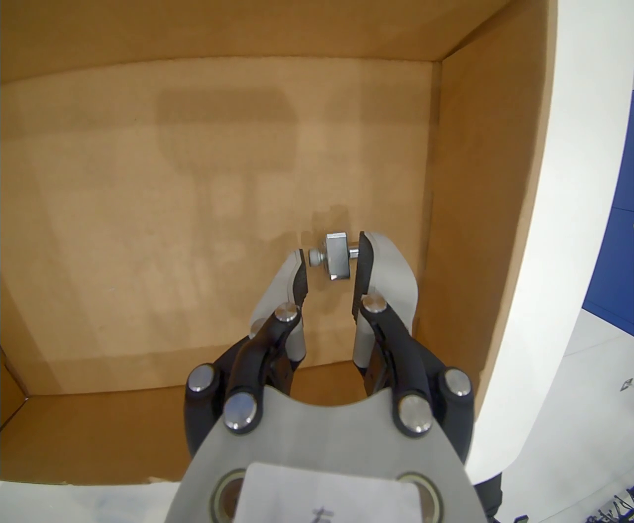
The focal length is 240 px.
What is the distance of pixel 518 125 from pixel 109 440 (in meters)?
0.272

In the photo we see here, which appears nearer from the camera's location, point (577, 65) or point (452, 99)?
point (452, 99)

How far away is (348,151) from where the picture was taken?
0.136 m

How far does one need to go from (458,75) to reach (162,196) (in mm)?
170

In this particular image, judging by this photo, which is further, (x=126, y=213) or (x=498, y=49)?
(x=126, y=213)

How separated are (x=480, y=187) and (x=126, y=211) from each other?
187 mm

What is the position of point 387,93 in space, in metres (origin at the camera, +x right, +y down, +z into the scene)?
(0.032, -0.085, 0.130)

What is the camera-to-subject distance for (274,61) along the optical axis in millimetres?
115

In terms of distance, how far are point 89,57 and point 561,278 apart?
0.359 m

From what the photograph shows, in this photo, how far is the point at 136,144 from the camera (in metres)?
0.113

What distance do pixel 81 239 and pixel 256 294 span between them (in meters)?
0.104

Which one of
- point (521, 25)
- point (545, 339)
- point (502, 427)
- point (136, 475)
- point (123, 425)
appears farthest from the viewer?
point (502, 427)

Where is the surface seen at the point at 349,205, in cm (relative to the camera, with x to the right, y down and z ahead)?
(1.4, -2.6, 14.6)

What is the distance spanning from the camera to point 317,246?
15.0 centimetres

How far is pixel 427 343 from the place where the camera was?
171 mm

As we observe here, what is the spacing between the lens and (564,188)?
178 mm

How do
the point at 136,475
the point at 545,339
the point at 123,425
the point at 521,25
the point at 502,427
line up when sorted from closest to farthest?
the point at 521,25
the point at 136,475
the point at 123,425
the point at 545,339
the point at 502,427

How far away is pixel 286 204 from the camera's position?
0.453 feet

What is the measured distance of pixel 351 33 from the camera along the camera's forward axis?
0.341ft

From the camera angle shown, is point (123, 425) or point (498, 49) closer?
point (498, 49)

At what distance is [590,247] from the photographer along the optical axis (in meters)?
0.205

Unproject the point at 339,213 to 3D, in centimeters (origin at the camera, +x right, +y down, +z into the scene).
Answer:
(0.7, -2.1, 14.6)

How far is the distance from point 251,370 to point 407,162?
13.6 centimetres
